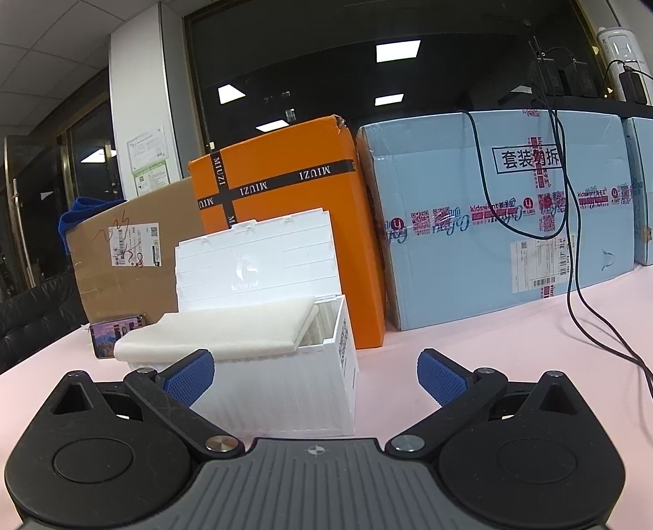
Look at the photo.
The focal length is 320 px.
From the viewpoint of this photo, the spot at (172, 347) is 23.9 centimetres away.
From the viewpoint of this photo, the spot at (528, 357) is 28.5 centimetres away.
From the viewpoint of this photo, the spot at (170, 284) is 50.6 centimetres away.
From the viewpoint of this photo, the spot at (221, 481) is 4.4 centimetres away.
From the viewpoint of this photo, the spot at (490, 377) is 8.1 centimetres away.
